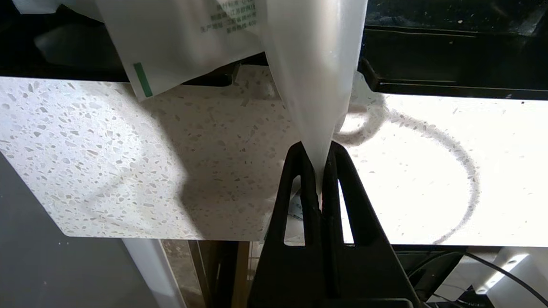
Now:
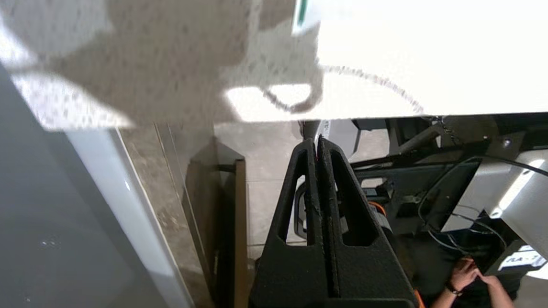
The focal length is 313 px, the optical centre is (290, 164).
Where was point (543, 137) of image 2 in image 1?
hidden
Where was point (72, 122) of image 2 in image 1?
[95, 231]
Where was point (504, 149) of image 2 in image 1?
hidden
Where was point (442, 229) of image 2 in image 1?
[428, 301]
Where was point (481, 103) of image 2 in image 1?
[451, 239]
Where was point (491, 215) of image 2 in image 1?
[477, 291]
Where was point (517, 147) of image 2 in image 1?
hidden
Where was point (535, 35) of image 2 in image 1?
[499, 201]
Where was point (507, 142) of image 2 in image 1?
hidden
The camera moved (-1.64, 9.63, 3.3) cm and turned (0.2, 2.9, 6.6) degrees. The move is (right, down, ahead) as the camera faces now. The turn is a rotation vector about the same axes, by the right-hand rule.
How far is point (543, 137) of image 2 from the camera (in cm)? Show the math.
Match in image 1: hidden, so can't triangulate
Depth ≈ 44.8 cm
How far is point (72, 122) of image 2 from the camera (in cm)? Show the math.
Match in image 1: (95, 231)
Lens distortion: small
Corrected for the turn = (95, 231) rotated by (-0.2, -2.9, -6.6) degrees = (82, 258)
Shift in y = 258 - 122 = 136 px
Pixels from centre = 258 - 164 = 94 px
Depth = (focal length · move down - pixels from centre · move ahead) / shift = (313 · 9.63 - 94 · 3.3) / 136 = (3014.19 - 310.2) / 136 = 2703.99 / 136 = 19.9 cm
